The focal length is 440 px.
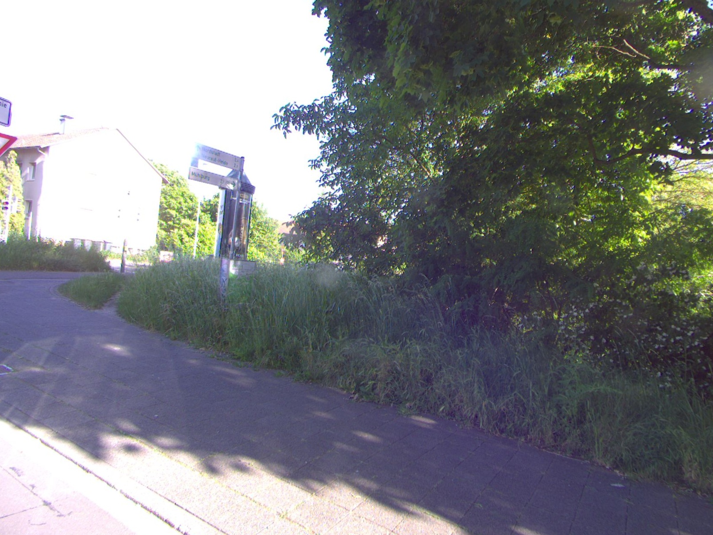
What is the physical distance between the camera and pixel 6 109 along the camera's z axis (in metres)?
9.22

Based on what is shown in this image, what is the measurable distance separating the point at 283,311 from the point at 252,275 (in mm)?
812

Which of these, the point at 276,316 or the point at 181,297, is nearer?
the point at 276,316

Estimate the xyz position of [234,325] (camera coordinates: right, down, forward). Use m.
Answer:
(-1.83, 0.85, 6.72)

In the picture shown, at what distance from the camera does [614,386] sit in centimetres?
457

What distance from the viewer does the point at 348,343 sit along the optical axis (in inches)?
233

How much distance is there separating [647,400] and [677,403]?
0.47m

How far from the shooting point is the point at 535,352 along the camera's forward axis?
5.94m

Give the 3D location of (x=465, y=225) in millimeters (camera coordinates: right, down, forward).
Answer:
(2079, -772, 8317)

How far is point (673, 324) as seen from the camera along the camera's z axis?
579 cm

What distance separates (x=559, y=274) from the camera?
701cm

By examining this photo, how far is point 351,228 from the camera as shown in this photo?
1151cm

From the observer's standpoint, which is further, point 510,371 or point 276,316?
point 276,316

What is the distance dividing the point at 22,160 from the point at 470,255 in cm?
3976

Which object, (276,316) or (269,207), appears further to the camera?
(269,207)

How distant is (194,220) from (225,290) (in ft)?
129

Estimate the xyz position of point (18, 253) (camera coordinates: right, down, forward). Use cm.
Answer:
(-987, -38, 1341)

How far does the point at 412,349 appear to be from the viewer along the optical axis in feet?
18.6

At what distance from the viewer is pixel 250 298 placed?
318 inches

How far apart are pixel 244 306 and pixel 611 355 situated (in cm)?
567

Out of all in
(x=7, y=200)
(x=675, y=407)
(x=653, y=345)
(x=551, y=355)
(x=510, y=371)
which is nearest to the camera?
(x=675, y=407)

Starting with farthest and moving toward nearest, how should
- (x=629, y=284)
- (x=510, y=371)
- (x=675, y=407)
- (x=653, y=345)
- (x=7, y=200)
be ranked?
(x=7, y=200) > (x=629, y=284) > (x=653, y=345) > (x=510, y=371) > (x=675, y=407)

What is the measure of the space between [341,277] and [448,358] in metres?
2.93
